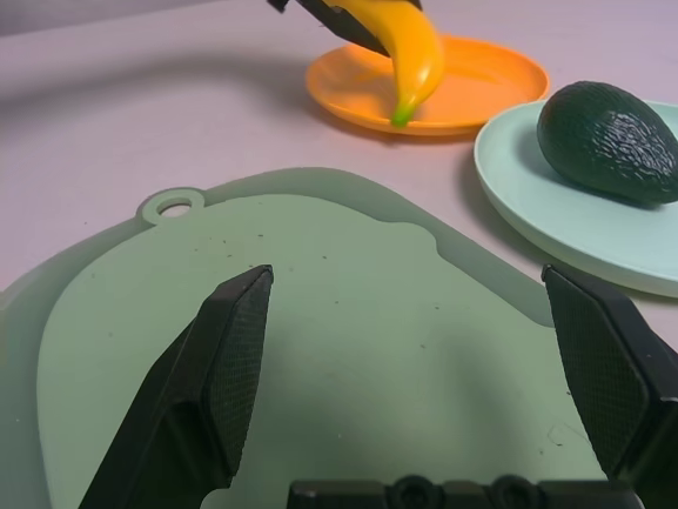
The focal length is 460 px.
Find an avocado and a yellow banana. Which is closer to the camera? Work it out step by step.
Avocado: at (606, 142), depth ≈ 24.6 cm
Yellow banana: at (395, 21), depth ≈ 32.4 cm
Compare the depths: 24.6 < 32.4
Answer: avocado
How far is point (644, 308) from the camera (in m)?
0.206
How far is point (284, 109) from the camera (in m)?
0.362
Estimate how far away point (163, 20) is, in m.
0.547
